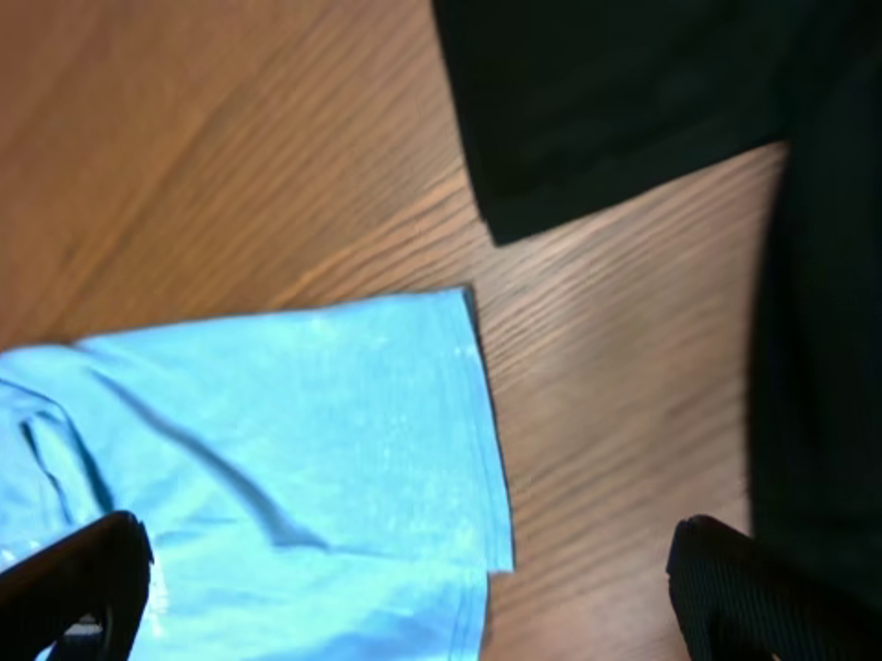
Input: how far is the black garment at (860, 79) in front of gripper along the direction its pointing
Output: About 18.6 cm, forward only.
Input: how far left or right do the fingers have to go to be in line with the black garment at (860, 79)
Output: Best guess: 18.0 cm to the right.
